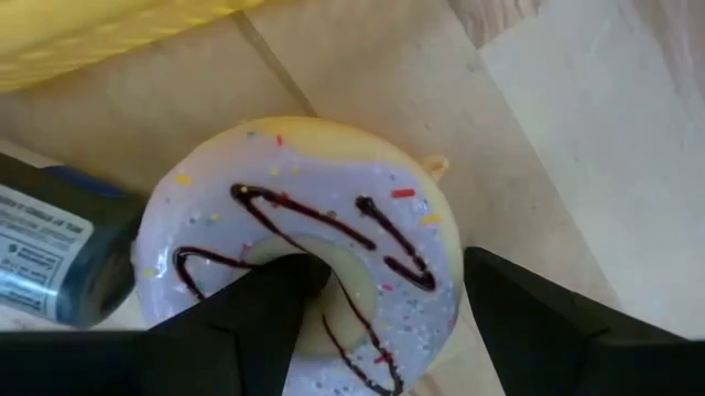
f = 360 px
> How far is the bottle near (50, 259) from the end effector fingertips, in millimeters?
about 81 millimeters
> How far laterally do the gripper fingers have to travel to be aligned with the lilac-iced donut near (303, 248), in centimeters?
left: 2.2 centimeters
